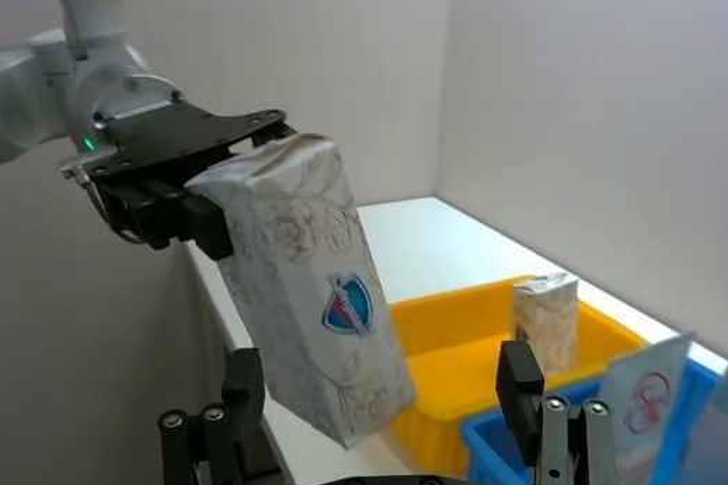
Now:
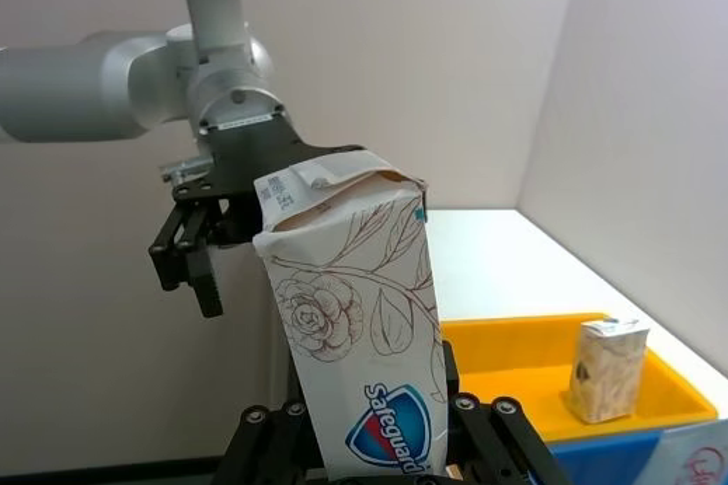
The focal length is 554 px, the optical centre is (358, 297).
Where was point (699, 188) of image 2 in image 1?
[599, 143]
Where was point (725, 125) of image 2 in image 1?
[612, 79]
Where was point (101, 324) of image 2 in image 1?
[21, 381]
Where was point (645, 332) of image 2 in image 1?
[575, 284]
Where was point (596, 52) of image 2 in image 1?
[482, 30]
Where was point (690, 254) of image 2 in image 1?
[602, 207]
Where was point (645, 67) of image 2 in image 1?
[530, 37]
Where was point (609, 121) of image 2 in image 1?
[505, 94]
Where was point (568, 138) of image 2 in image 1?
[470, 117]
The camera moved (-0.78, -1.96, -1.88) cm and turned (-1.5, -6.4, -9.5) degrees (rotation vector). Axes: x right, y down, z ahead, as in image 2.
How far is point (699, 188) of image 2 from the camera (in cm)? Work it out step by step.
Same point in image 1: (599, 143)
Lens distortion: small
Corrected for the turn = (599, 143) rotated by (1.5, 6.4, 9.5) degrees = (704, 168)
Shift in y = 168 - 188 = -20 px
Pixels from centre = 168 - 297 = -129 px
Depth = (focal length × move down - pixels from centre × move ahead) / shift = (554 × (-1.96) - (-129) × (-1.88)) / (-20) = (-1085.84 - 242.52) / (-20) = -1328.36 / (-20) = 66.4 cm
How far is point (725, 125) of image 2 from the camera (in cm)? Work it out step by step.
Same point in image 1: (612, 79)
Lens distortion: small
Corrected for the turn = (612, 79) rotated by (1.5, 6.4, 9.5) degrees = (731, 101)
Shift in y = 101 - 125 = -24 px
Pixels from centre = 101 - 297 = -196 px
Depth = (focal length × move down - pixels from centre × move ahead) / shift = (554 × (-1.96) - (-196) × (-1.88)) / (-24) = (-1085.84 - 368.48) / (-24) = -1454.32 / (-24) = 60.6 cm
